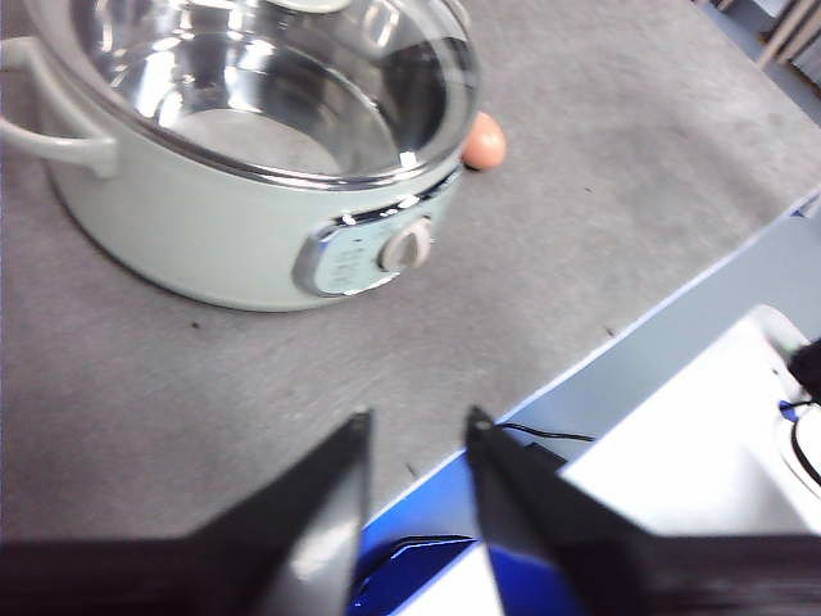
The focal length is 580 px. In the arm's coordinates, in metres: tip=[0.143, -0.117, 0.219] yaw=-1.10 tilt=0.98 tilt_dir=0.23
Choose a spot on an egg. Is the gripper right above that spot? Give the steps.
Egg: pixel (485, 146)
Going straight down, the gripper lands at: (283, 578)
Gap right in the image ≈ 0.128 m
Gap up in the image ≈ 0.343 m
Image right, in the arm's axes = (cos(yaw), sin(yaw)) = (cos(-1.10), sin(-1.10)) = (0.454, -0.891)
Image up, in the arm's axes = (-sin(yaw), cos(yaw)) = (0.891, 0.454)
Move = gap right × image right + gap up × image up = 0.128 × (0.454, -0.891) + 0.343 × (0.891, 0.454) = (0.364, 0.042) m
New position = tip + move = (0.143, -0.117) + (0.364, 0.042) = (0.507, -0.075) m
Distance to move = √(0.364² + 0.042²) = 0.366 m
Lined up (within 0.02 m)? 0.366 ≥ 0.02, so no
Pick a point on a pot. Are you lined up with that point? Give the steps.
Pot: pixel (254, 150)
Going straight down, the gripper lands at: (283, 578)
Gap right in the image ≈ -0.057 m
Gap up in the image ≈ 0.284 m
Image right, in the arm's axes = (cos(yaw), sin(yaw)) = (cos(-1.10), sin(-1.10)) = (0.454, -0.891)
Image up, in the arm's axes = (-sin(yaw), cos(yaw)) = (0.891, 0.454)
Move = gap right × image right + gap up × image up = -0.057 × (0.454, -0.891) + 0.284 × (0.891, 0.454) = (0.227, 0.180) m
New position = tip + move = (0.143, -0.117) + (0.227, 0.180) = (0.370, 0.063) m
Distance to move = √(0.227² + 0.180²) = 0.290 m
Lined up (within 0.02 m)? 0.290 ≥ 0.02, so no
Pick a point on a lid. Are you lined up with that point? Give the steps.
Lid: pixel (338, 95)
Going straight down, the gripper lands at: (283, 578)
Gap right in the image ≈ -0.006 m (measured parallel to the ground, though from here the point appears right of the landing spot)
Gap up in the image ≈ 0.325 m
Image right, in the arm's axes = (cos(yaw), sin(yaw)) = (cos(-1.10), sin(-1.10)) = (0.454, -0.891)
Image up, in the arm's axes = (-sin(yaw), cos(yaw)) = (0.891, 0.454)
Move = gap right × image right + gap up × image up = -0.006 × (0.454, -0.891) + 0.325 × (0.891, 0.454) = (0.287, 0.153) m
New position = tip + move = (0.143, -0.117) + (0.287, 0.153) = (0.430, 0.036) m
Distance to move = √(0.287² + 0.153²) = 0.325 m
Lined up (within 0.02 m)? 0.325 ≥ 0.02, so no
